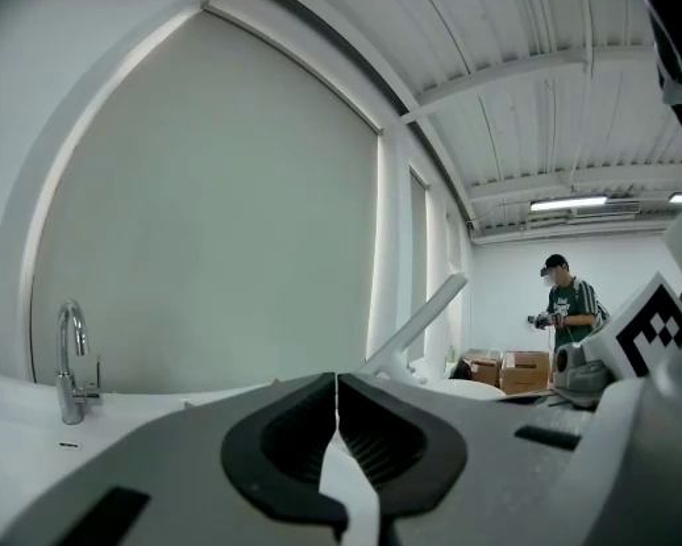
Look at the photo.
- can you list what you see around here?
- there's a chrome faucet, a white sink or counter, big covered windows, cardboard boxes, a person in a green shirt and cap, a black and white marker, and the gripper itself.
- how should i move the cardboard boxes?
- lift them from the bottom with both hands
- What depth does the camera see pixel (441,274) at in cm? Tell me briefly.
- Roughly 208cm.
- Seen from the camera, which is farther off, pixel (232,226) or pixel (374,296)? Tell me briefly.
- Probably pixel (374,296).
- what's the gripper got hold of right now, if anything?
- it looks like it's holding a thin white piece between its black fingers.
- What distance is pixel (420,355) from the camera at in cm? Tell me briefly.
- Somewhere near 191cm.
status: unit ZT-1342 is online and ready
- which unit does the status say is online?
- ZT-1342
- What's the range from the camera to the spot at (418,326) in cm? Tell me briefly.
- It's 19cm away.
